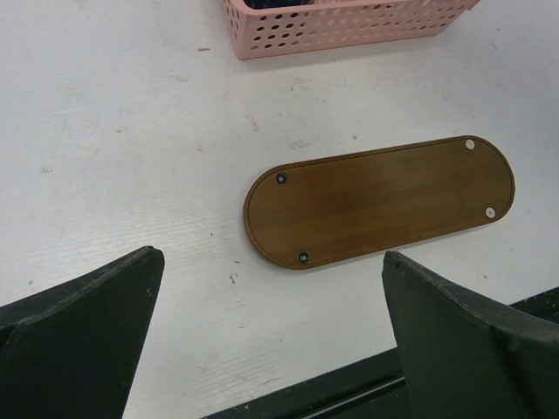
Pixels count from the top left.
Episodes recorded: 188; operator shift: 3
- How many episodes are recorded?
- 188 episodes
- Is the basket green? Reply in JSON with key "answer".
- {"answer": "no"}
- The surface at [551, 44] closer than the surface at [476, 222]?
- no
- Report the depth value at the tray located at [378, 203]. In centimetres, please. No need to be exact.
- 37 centimeters
- Report the depth difference of the surface at [514, 228] with respect to the surface at [188, 245]. In centimetres, please. No need to be exact.
- 9 centimeters
- What is the distance between the camera and the surface at [439, 333] in centimetres? No need to be exact.
- 9 centimeters
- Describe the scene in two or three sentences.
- A brown, flat board with rounded ends lies on a scuffed white surface, with dark and white round spots near its ends. A pink perforated basket is partly visible at the top. Two dark gripper fingers reach in from the bottom corners.
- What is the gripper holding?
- Nothing
